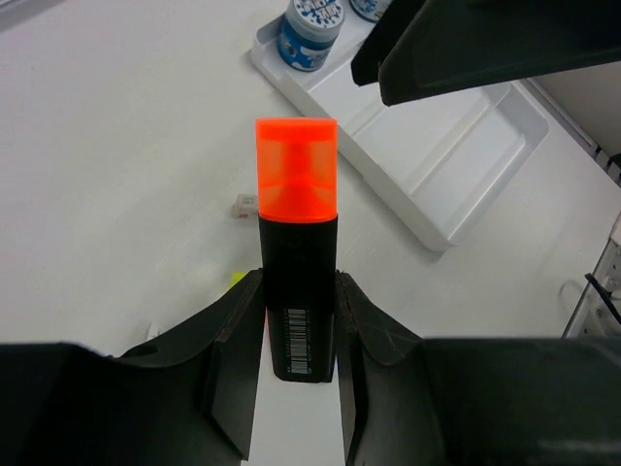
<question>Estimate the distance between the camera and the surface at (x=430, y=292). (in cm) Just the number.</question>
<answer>45.0</answer>
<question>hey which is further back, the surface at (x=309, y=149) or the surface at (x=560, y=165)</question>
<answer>surface at (x=560, y=165)</answer>
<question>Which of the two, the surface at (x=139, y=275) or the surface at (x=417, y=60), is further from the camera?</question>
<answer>surface at (x=139, y=275)</answer>
